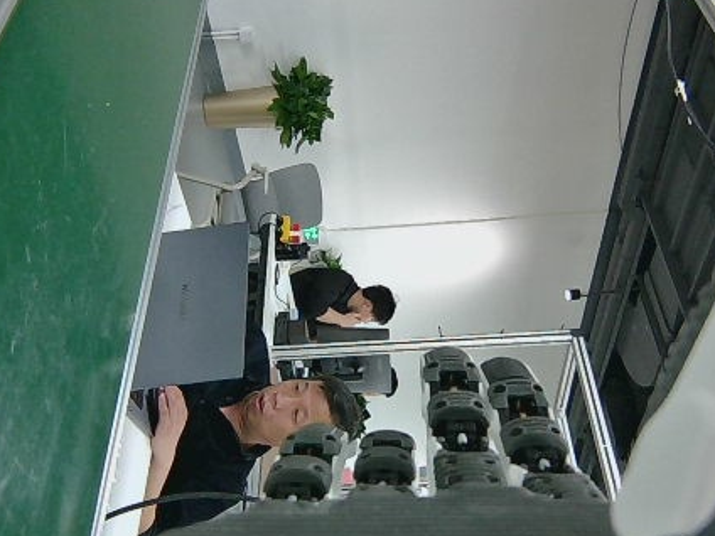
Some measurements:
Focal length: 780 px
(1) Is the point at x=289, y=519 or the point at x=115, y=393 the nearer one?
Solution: The point at x=289, y=519
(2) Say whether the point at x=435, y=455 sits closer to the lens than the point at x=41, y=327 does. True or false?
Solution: True
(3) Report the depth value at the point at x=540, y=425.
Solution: Around 20.2 cm
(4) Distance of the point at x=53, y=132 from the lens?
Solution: Around 43.3 cm
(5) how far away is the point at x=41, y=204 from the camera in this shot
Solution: Around 40.8 cm
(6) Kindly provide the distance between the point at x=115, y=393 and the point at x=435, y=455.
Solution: Around 31.6 cm
